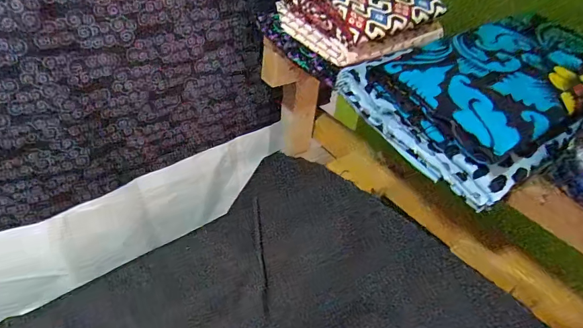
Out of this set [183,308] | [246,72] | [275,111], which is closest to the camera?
[183,308]

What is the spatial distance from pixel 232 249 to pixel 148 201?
259 millimetres

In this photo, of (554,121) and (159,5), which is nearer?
(554,121)

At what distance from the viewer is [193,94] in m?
0.636

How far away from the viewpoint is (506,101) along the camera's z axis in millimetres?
363

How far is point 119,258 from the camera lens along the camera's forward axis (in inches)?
28.59

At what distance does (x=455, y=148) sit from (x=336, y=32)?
0.189 metres

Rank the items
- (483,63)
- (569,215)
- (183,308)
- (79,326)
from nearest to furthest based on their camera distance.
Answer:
(569,215) < (483,63) < (79,326) < (183,308)

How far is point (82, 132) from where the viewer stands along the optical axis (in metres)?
0.532

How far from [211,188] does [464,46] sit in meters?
0.559

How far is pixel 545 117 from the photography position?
36.1 centimetres

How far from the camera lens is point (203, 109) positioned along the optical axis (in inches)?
26.40

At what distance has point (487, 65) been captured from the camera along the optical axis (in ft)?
1.296

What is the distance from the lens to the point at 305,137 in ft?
2.503

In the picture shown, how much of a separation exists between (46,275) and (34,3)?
471 mm

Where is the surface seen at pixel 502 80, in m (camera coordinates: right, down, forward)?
(0.199, -0.079, 0.379)

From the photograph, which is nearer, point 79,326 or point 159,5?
point 79,326

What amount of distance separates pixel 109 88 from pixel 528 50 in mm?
528

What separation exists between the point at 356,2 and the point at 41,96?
0.419 m

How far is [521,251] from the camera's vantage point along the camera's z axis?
55.5cm

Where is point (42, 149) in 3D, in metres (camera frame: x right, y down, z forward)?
(-0.357, -0.021, 0.508)

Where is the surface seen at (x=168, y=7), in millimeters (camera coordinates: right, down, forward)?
(-177, -225, 526)

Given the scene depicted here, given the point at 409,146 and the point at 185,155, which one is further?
the point at 185,155
